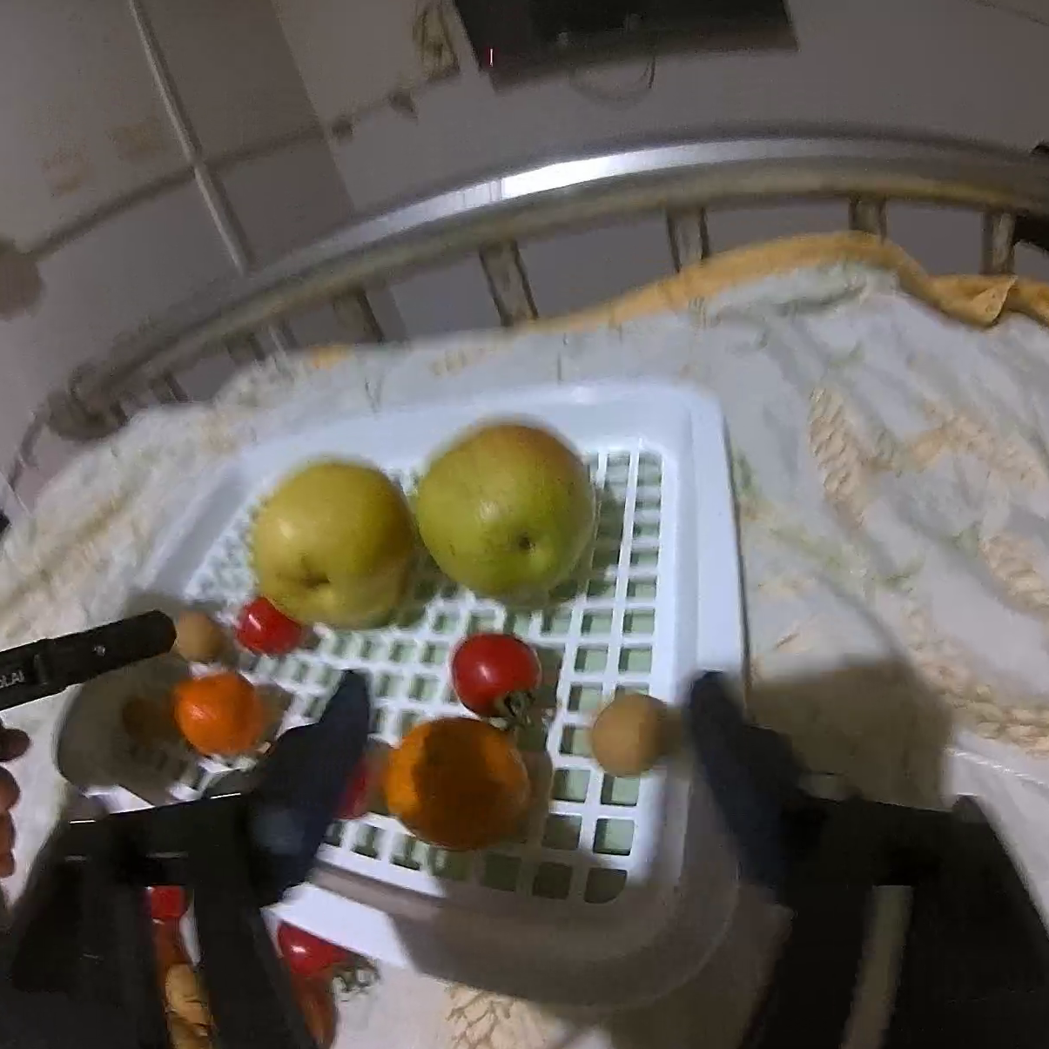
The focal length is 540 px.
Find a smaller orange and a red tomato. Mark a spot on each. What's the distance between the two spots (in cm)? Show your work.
Smaller orange: at (218, 712), depth ≈ 17.3 cm
Red tomato: at (496, 671), depth ≈ 16.3 cm
Gap in the image plane ≈ 11.1 cm
Depth gap = 17.3 − 16.3 = 1.0 cm
Distance = √(gap in the image plane² + depth gap²) = √(11.1² + 1.0²) = 11.1 cm
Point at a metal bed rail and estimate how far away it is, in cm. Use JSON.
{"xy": [615, 174], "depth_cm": 29.6}
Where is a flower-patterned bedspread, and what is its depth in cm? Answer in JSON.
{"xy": [963, 523], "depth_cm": 17.0}
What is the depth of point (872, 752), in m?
0.132
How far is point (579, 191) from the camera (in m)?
0.309
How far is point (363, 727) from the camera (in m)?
0.099
